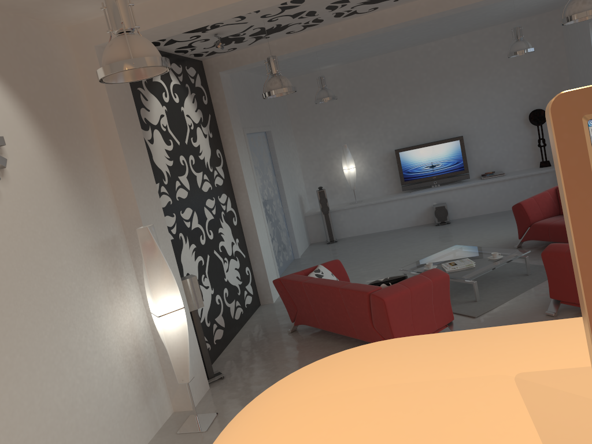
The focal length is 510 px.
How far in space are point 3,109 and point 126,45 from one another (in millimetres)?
1424

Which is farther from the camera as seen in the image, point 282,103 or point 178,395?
point 282,103

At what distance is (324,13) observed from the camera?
577 cm

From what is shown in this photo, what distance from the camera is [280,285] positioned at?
579cm

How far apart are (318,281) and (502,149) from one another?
6.69 m

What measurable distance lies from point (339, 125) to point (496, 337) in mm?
10205

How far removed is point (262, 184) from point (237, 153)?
1777mm

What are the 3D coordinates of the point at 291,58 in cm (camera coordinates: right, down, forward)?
(-7, -267, 839)

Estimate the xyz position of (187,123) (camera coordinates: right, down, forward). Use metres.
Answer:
(-1.30, -1.18, 6.13)

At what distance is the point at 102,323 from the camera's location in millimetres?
4016

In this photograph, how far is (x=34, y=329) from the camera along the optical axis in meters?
3.37

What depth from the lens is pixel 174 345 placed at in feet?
13.9

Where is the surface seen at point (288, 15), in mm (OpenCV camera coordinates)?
(-78, -2215, 5509)

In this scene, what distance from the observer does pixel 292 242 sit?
9804mm

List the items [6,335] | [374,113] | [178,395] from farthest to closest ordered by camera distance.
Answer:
[374,113]
[178,395]
[6,335]

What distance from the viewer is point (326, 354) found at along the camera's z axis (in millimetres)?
5287

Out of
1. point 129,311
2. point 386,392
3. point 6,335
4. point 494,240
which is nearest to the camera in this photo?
point 386,392

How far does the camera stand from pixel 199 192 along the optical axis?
6125mm

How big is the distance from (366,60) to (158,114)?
623 centimetres

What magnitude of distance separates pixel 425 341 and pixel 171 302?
11.3ft

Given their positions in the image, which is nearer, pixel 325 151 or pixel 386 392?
pixel 386 392

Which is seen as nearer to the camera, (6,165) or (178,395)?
(6,165)

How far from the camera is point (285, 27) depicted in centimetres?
602
